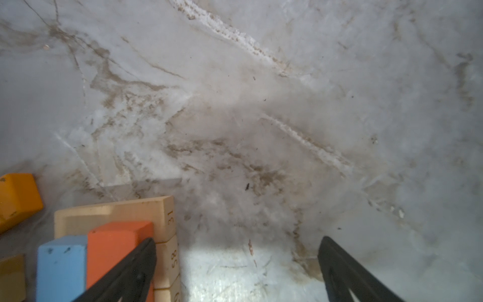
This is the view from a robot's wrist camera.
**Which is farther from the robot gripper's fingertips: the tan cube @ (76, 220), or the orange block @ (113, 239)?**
the tan cube

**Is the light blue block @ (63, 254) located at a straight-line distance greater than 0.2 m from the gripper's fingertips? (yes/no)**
no

